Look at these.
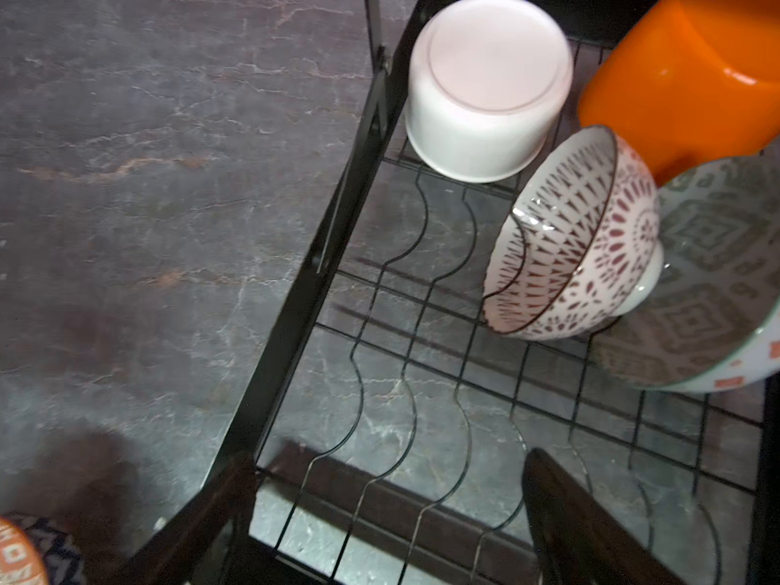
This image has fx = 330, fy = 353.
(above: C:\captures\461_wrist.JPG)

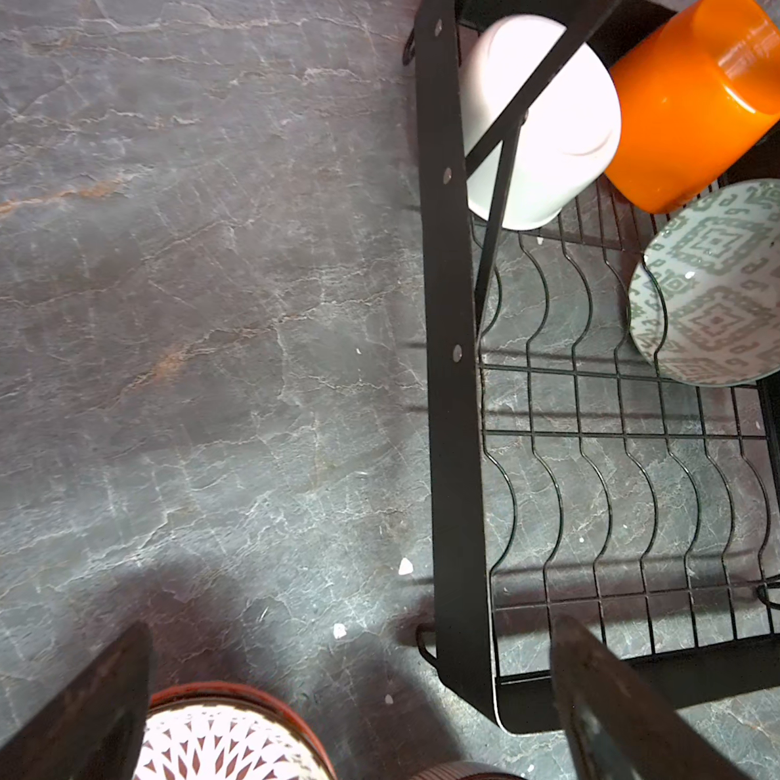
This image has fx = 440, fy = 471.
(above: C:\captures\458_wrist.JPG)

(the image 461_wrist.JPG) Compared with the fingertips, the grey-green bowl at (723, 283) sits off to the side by 196 mm to the right.
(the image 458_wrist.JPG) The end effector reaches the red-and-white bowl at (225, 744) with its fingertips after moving 44 mm to the left, 87 mm down and 27 mm forward.
